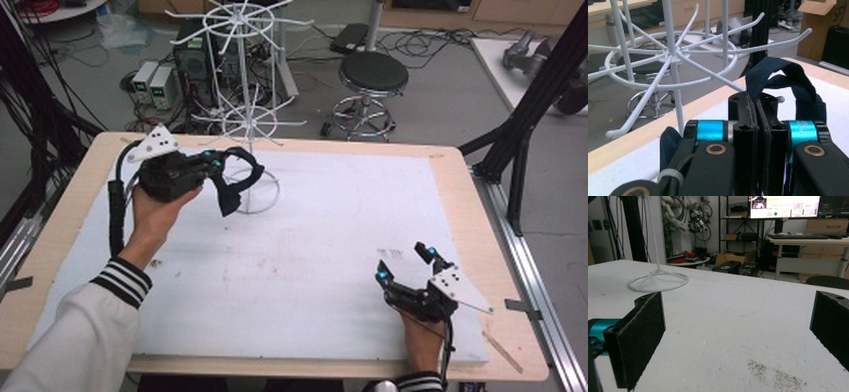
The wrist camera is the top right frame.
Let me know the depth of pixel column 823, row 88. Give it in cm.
54.2 cm.
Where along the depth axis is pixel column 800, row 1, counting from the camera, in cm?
366.9 cm.
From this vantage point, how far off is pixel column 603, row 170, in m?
0.347 m.
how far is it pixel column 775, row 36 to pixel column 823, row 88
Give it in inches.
106.0 in.
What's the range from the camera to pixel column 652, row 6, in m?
2.584 m.
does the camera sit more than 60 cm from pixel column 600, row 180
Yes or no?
No.
